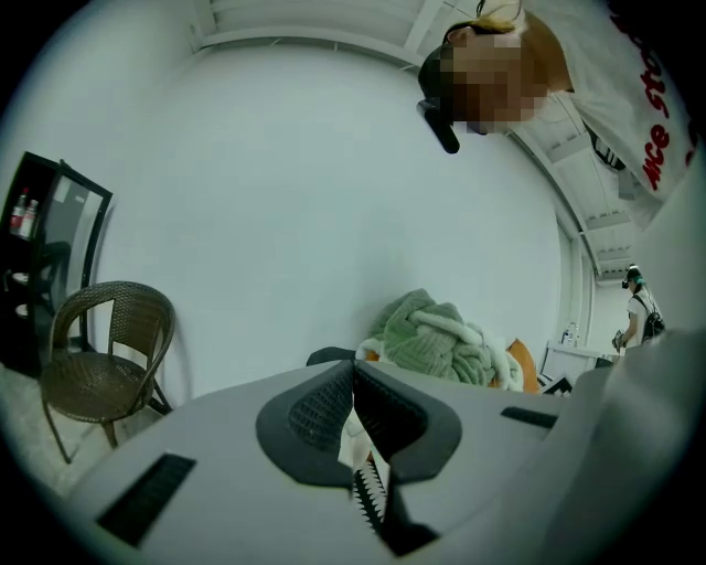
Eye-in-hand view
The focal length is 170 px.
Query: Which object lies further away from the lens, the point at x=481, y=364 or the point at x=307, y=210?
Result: The point at x=307, y=210
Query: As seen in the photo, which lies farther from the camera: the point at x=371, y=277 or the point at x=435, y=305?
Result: The point at x=371, y=277
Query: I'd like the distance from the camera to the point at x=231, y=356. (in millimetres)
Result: 510 mm
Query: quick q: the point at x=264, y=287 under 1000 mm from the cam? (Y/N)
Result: Y
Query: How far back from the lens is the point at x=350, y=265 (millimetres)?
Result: 617 mm
